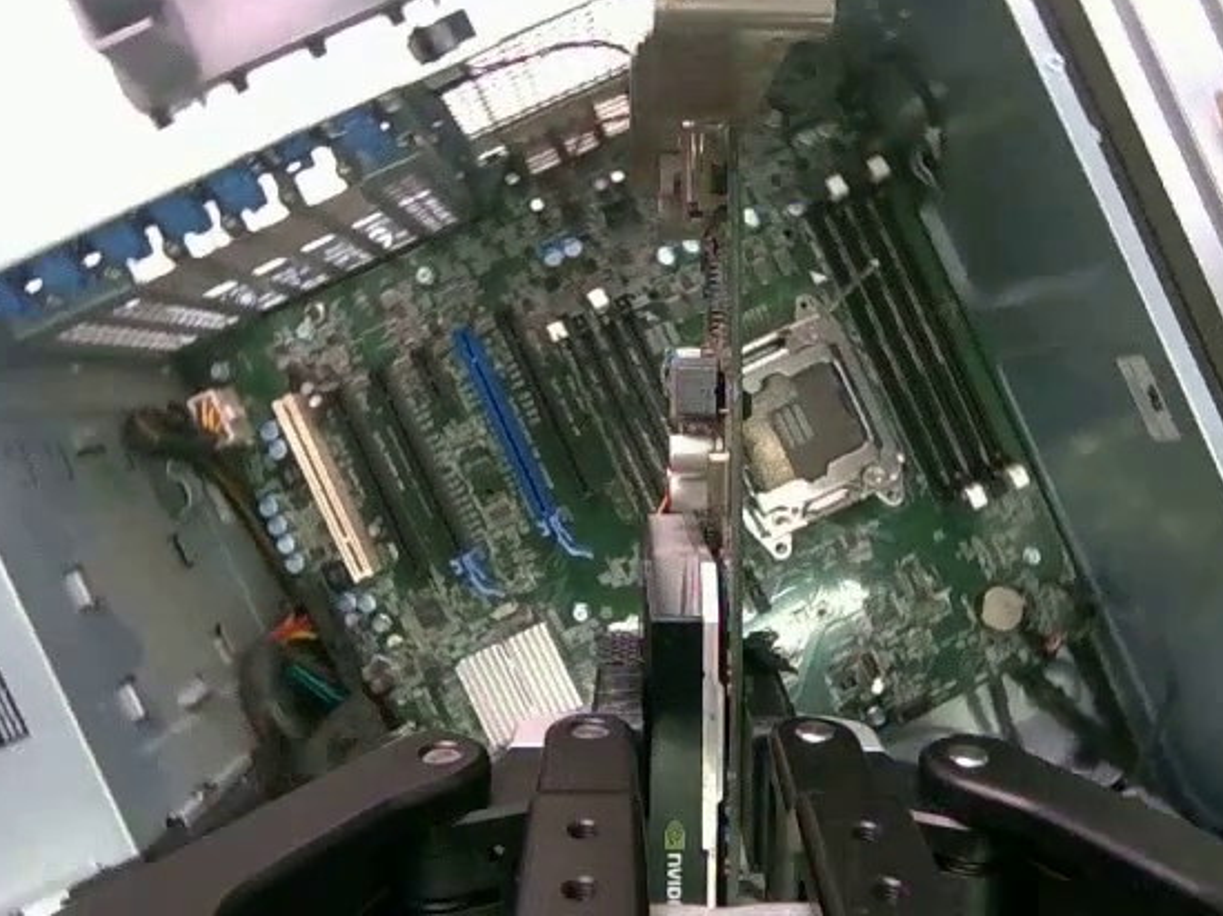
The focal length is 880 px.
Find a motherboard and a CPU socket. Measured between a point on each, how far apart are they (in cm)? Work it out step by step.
Motherboard: at (452, 414), depth ≈ 38.9 cm
CPU socket: at (821, 450), depth ≈ 38.9 cm
Offset in the image plane ≈ 16.4 cm
Depth offset = 38.9 - 38.9 = 0.0 cm
Straight-line distance = √(offset in the image plane² + depth offset²) = √(16.4² + 0.0²) = 16.4 cm
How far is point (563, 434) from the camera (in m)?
0.386
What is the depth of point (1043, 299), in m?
0.315
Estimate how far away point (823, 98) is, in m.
0.392
